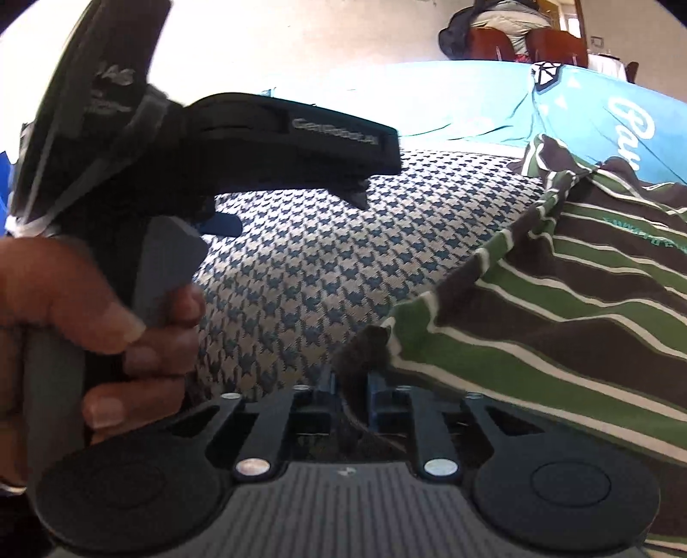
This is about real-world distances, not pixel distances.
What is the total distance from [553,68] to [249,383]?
0.643 meters

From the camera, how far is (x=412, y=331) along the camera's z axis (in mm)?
191

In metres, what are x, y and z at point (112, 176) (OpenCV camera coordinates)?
(-0.075, -0.039, 0.077)

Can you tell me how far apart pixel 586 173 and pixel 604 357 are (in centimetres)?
24.2

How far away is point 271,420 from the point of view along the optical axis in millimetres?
77

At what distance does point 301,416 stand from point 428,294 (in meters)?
0.132

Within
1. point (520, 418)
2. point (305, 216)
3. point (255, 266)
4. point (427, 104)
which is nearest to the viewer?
point (520, 418)

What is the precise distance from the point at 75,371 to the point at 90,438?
0.024m

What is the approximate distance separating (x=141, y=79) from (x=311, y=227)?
0.993 feet

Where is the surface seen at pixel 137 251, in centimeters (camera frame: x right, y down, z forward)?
(-7.8, -1.7, 10.1)

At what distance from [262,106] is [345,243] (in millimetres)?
234

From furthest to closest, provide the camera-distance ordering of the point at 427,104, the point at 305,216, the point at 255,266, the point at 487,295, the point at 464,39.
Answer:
the point at 464,39 > the point at 427,104 > the point at 305,216 > the point at 255,266 > the point at 487,295

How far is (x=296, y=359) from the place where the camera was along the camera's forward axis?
0.209m

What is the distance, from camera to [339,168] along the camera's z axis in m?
0.119

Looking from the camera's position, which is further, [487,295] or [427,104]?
[427,104]

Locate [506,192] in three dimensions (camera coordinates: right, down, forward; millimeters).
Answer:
(199, -131, 347)

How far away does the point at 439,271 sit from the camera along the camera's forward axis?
10.10 inches

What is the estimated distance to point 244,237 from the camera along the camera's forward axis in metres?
0.371

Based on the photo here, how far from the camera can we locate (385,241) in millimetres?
310

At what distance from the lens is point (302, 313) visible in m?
0.243

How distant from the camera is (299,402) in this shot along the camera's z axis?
92 millimetres

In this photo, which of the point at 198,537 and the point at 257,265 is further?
the point at 257,265

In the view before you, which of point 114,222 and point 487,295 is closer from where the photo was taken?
point 114,222
